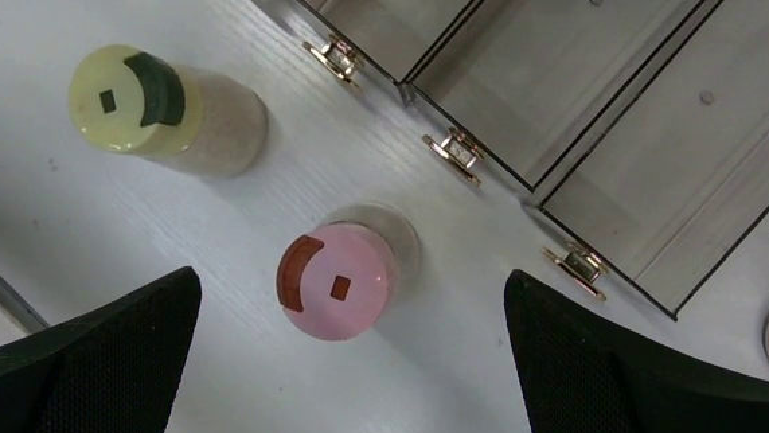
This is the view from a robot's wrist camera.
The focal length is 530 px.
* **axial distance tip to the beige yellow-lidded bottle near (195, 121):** 10.8 cm
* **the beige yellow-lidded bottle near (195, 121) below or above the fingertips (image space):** above
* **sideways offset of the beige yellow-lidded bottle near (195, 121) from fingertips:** 7.7 cm left
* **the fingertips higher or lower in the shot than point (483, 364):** higher
